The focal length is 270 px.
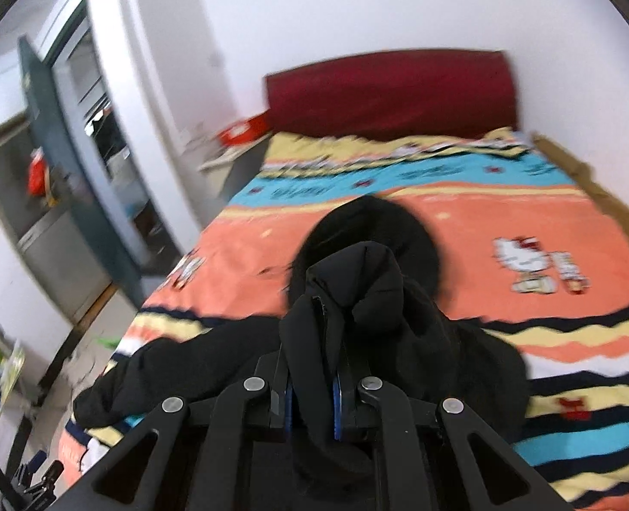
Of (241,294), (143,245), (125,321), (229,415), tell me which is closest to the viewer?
(229,415)

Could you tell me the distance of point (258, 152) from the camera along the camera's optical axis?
4.858 ft

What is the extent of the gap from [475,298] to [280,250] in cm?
52.1

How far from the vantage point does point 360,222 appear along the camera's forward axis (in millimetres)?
519

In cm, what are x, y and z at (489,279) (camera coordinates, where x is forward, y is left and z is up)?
(48.8, -38.4, -4.9)

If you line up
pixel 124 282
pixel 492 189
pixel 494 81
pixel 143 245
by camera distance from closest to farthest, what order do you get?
1. pixel 492 189
2. pixel 494 81
3. pixel 124 282
4. pixel 143 245

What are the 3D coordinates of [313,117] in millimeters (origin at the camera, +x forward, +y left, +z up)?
(1378, 3, 796)

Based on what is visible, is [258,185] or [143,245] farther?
[143,245]

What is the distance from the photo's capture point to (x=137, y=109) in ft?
3.151

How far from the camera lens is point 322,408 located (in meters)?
0.077

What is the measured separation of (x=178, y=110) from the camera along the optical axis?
44.19 inches

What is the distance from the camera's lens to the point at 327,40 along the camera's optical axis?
1.187 m

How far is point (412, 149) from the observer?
3.824 ft

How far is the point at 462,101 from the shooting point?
1.084m

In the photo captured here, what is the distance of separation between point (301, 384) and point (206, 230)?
41.64 inches

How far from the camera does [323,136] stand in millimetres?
1429

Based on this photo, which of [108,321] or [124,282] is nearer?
[124,282]

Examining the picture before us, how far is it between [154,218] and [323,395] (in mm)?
3144

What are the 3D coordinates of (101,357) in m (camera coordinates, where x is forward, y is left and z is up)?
(1.214, 1.391, -0.651)

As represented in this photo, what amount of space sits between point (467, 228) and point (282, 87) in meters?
1.301

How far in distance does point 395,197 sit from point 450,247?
0.318 m

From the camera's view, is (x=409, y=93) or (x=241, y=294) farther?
(x=409, y=93)

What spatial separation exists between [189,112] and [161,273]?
125.4cm
